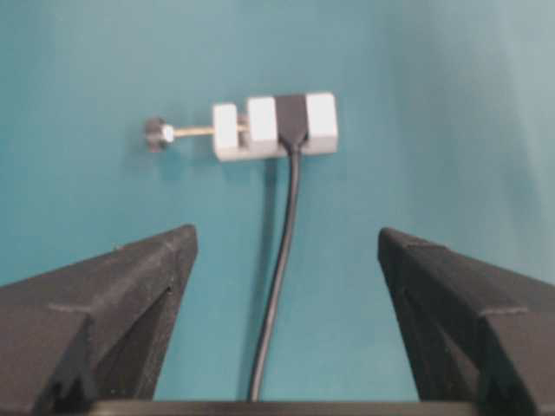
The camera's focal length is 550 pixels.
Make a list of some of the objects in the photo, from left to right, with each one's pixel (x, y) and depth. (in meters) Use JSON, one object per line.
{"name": "white plastic clamp block", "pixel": [258, 139], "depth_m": 0.287}
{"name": "black cable", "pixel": [265, 335], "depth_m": 0.259}

